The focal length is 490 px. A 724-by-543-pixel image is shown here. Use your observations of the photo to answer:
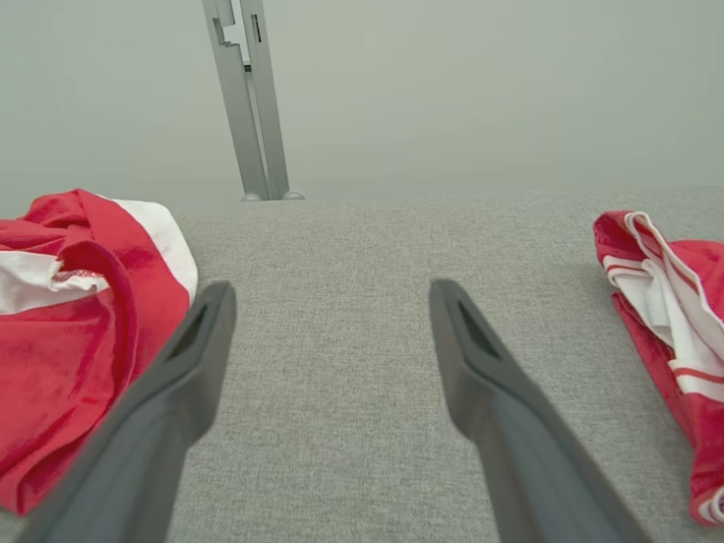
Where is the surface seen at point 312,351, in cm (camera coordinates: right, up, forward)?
(-2.9, -4.5, 27.4)

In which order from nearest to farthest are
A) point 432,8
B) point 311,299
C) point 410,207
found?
point 311,299
point 410,207
point 432,8

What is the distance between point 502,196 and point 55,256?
0.356 m

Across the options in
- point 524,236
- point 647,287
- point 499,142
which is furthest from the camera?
point 499,142

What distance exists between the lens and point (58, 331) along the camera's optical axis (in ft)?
0.761

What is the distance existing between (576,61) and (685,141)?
7.72 inches

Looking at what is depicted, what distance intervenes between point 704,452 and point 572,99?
585mm

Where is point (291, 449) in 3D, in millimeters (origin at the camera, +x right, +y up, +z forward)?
(-33, -82, 224)

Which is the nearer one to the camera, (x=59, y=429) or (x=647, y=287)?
(x=59, y=429)

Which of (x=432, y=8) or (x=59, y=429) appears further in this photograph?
(x=432, y=8)

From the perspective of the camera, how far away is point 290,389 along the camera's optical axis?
253 mm

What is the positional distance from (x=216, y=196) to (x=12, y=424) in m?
0.613

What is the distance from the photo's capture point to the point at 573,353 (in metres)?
0.269

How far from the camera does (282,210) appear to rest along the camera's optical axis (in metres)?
0.443

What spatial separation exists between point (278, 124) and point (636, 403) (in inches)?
24.00

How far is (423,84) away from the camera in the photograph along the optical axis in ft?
2.215

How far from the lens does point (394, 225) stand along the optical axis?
1.299 feet

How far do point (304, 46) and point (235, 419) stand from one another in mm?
565

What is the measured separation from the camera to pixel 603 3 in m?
0.613

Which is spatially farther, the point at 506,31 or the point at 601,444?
the point at 506,31

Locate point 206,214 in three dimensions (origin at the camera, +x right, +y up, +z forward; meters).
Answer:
(-0.147, 0.053, 0.444)

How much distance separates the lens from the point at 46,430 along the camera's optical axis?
21.0 cm

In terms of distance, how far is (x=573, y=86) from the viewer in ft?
2.193
